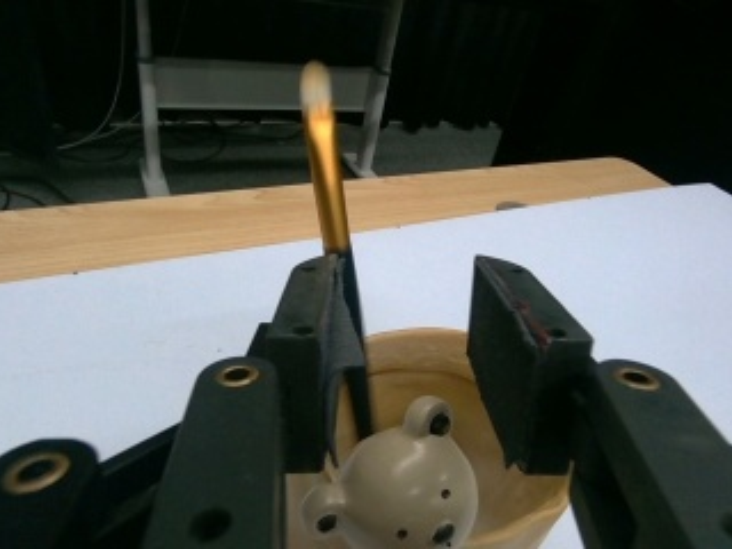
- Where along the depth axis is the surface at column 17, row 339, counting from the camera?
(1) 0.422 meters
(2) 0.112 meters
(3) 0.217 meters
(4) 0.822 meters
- (3)
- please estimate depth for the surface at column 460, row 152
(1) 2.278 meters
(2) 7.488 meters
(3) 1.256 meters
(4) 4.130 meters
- (1)
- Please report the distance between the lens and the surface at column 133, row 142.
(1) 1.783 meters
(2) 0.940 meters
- (1)
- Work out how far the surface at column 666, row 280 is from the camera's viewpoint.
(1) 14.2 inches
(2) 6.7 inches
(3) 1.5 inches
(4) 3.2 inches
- (1)
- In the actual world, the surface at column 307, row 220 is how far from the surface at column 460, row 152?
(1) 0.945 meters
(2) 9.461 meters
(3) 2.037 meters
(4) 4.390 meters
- (3)
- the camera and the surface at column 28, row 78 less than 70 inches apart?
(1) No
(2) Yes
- (2)
